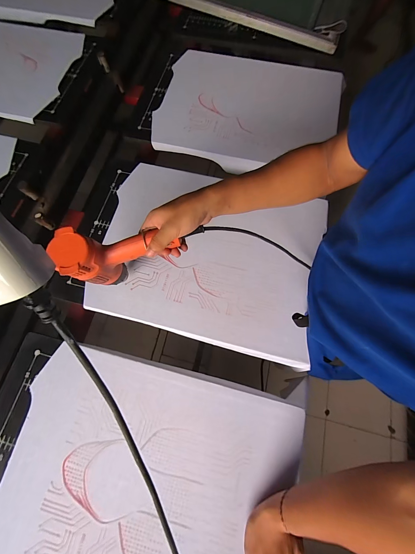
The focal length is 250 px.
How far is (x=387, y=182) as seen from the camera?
10.40 inches

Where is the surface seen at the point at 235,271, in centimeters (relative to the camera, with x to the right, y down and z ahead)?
(6.6, -1.7, 57.9)

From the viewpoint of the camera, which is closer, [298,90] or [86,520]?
[86,520]

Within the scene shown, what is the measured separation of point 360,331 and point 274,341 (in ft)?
0.770

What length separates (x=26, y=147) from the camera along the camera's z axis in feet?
2.296

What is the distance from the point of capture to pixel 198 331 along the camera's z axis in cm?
54.8

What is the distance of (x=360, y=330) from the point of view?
32.2 centimetres

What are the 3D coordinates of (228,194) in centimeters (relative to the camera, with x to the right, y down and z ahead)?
(3.2, -12.6, 36.0)

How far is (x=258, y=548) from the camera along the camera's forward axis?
428 millimetres

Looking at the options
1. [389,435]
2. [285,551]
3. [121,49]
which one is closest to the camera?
[285,551]

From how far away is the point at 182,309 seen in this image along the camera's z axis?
0.562 metres

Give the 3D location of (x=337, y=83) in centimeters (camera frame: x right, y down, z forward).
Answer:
(42.2, -62.8, 73.4)

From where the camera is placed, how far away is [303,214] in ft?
1.908

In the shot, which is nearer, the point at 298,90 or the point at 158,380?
the point at 158,380

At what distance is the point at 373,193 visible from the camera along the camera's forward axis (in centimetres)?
29.3

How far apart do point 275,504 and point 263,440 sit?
3.47 inches

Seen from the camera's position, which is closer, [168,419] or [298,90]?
[168,419]

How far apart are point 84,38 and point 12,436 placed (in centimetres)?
121.8

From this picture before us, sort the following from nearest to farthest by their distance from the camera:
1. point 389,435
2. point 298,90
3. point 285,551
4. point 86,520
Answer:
point 285,551
point 86,520
point 298,90
point 389,435

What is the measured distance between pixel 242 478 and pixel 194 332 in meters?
0.271

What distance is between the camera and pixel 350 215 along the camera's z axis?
0.358 metres

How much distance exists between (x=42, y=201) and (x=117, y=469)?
2.066ft

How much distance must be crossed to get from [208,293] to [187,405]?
227 mm
